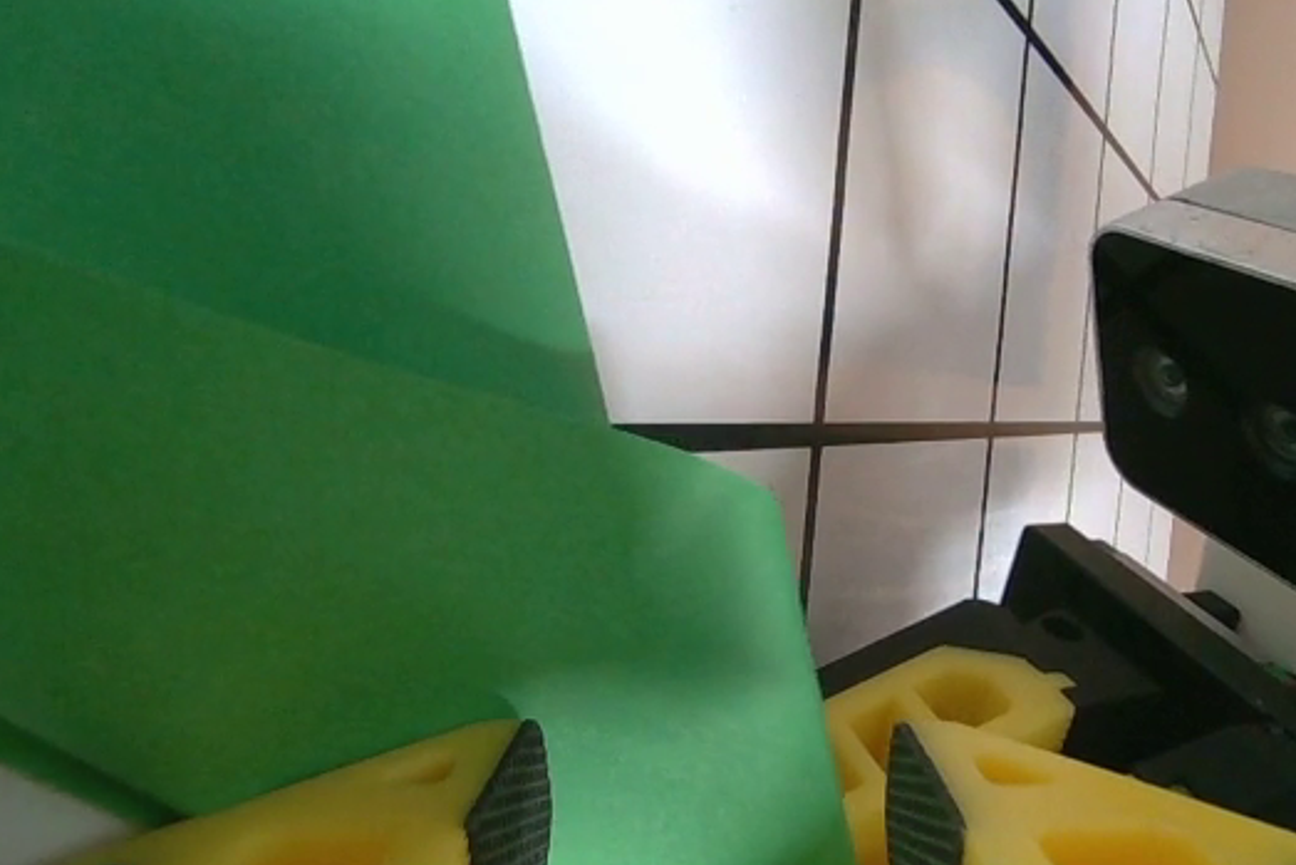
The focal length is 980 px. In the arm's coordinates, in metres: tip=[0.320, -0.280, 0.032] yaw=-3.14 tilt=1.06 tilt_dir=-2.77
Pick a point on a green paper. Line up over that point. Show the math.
Green paper: pixel (241, 97)
Going straight down, the gripper lands at: (655, 746)
Error right in the picture ≈ -0.030 m
Error up in the picture ≈ 0.059 m
Picture right, in the arm's axes = (cos(yaw), sin(yaw)) = (cos(-3.14), sin(-3.14)) = (-1.000, -0.002)
Picture up, in the arm's axes = (-sin(yaw), cos(yaw)) = (0.002, -1.000)
Move = error right · picture right + error up · picture up = -0.030 · (-1.000, -0.002) + 0.059 · (0.002, -1.000) = (0.030, -0.059) m
Target = tip + move = (0.320, -0.280) + (0.030, -0.059) = (0.350, -0.339) m
Distance to move = √(0.030² + (-0.059)²) = 0.066 m
Lined up before moving (within 0.02 m)? 0.066 ≥ 0.02, so no
